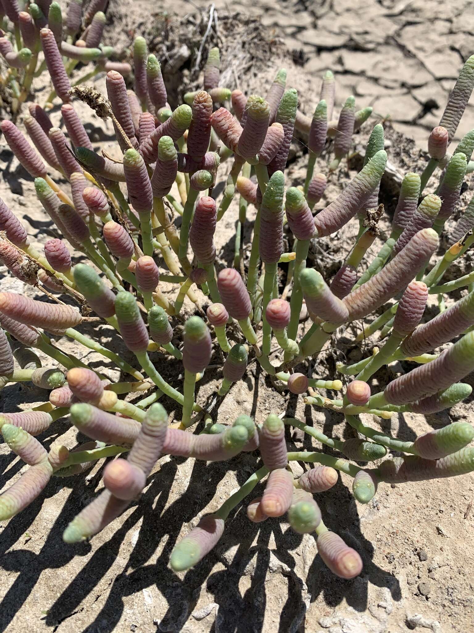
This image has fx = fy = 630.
depth reading for the purple succulent segment at <392, 275>: 167 millimetres
